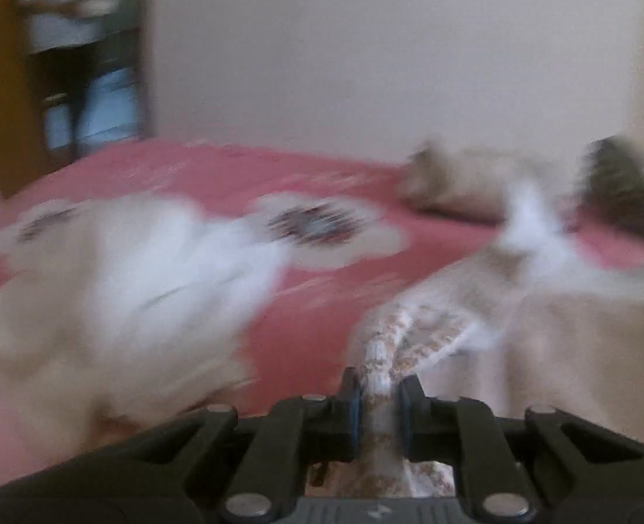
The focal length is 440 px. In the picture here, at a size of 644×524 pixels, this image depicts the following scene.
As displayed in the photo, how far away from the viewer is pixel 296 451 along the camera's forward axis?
0.078 m

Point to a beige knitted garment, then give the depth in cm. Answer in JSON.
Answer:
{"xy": [608, 344], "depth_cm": 43.4}

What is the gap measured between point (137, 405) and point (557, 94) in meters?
1.683

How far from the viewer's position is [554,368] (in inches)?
15.84

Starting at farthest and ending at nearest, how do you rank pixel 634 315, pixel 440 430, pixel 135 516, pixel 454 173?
1. pixel 454 173
2. pixel 634 315
3. pixel 440 430
4. pixel 135 516

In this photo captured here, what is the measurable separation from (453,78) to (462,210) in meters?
1.073

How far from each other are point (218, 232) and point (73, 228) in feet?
0.533

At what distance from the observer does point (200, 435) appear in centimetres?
8.2

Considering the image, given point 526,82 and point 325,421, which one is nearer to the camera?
point 325,421

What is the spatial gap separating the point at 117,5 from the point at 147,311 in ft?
7.253

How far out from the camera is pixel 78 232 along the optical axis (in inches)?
13.78

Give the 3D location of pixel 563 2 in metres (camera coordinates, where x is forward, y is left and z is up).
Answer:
(1.215, -0.856, 0.981)

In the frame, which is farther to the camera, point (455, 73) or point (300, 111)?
point (300, 111)

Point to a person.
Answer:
(65,10)

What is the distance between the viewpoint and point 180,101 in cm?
191.2

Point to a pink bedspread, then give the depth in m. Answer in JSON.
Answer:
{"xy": [328, 309], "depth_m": 0.481}

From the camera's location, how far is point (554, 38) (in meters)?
1.298

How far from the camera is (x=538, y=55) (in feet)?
4.445

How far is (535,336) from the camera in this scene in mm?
444

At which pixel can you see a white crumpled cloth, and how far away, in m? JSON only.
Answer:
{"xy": [141, 297], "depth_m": 0.351}

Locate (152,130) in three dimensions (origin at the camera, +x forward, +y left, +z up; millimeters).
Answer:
(2042, 881, 665)
